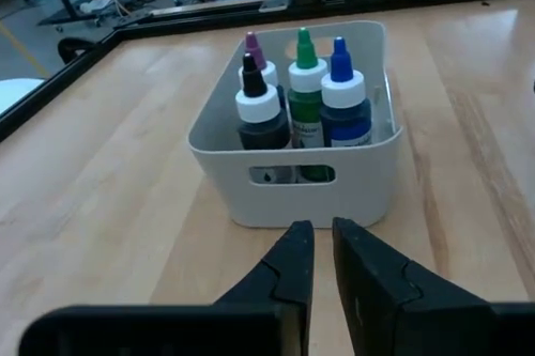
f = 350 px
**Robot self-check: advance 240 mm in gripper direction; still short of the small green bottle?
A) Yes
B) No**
B

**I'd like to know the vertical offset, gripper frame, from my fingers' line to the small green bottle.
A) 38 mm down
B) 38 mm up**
B

